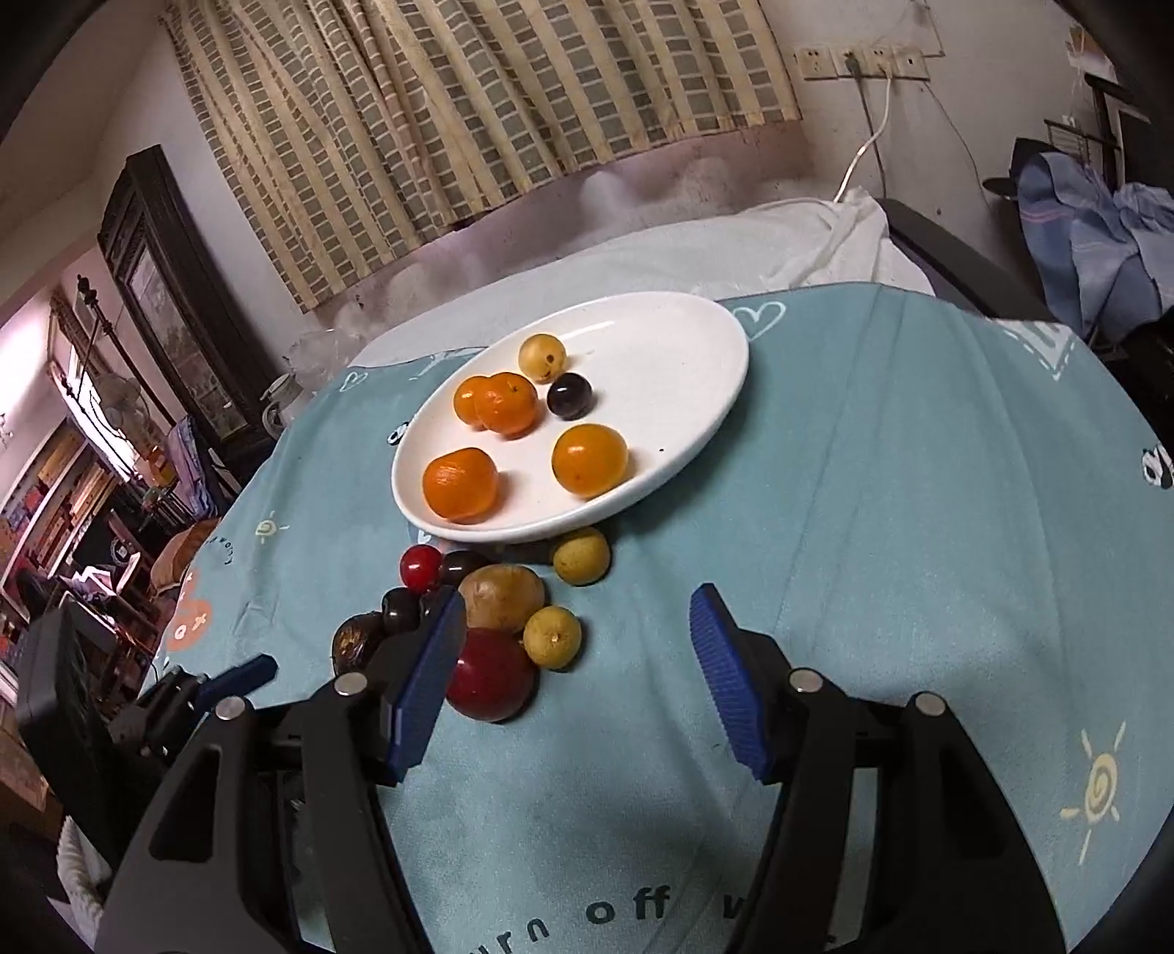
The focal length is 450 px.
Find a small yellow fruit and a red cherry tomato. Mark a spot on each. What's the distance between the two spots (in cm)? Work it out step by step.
Small yellow fruit: pixel (552, 637), depth ≈ 18.0 cm
Red cherry tomato: pixel (422, 561), depth ≈ 24.1 cm
Difference across the image ≈ 8.0 cm
Depth difference = 24.1 - 18.0 = 6.1 cm
Straight-line distance = sqrt(difference across the image^2 + depth difference^2) = sqrt(8.0^2 + 6.1^2) = 10.1 cm
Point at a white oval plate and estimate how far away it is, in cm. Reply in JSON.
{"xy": [662, 359], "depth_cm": 31.8}
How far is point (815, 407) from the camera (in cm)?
21.1
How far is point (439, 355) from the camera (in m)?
0.531
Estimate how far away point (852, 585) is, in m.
0.146
